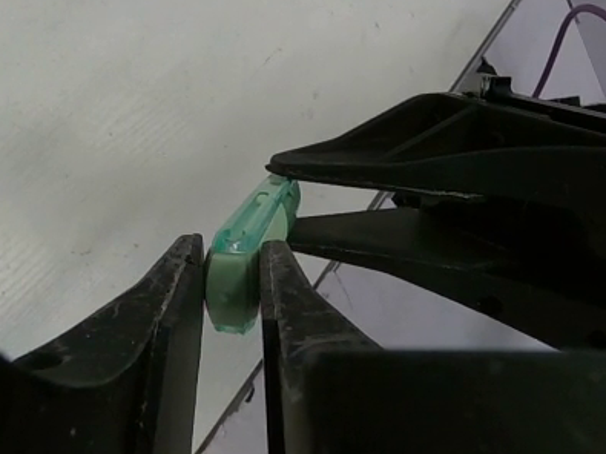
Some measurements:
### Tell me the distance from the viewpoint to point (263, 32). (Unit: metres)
Approximately 0.440 m

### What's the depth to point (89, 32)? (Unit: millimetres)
Approximately 351 mm

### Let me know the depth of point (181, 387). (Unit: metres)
Approximately 0.101 m

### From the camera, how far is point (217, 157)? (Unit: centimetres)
Approximately 41.7 cm

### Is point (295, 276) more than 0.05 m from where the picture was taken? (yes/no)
Yes

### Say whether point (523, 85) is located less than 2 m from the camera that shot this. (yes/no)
Yes

